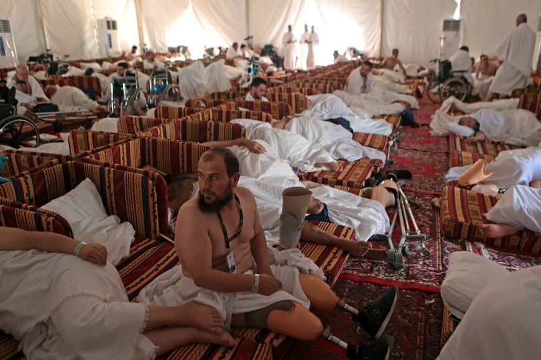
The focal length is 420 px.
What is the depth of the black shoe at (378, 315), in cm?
187.9
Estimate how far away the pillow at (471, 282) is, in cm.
183.6
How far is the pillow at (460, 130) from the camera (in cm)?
530.1
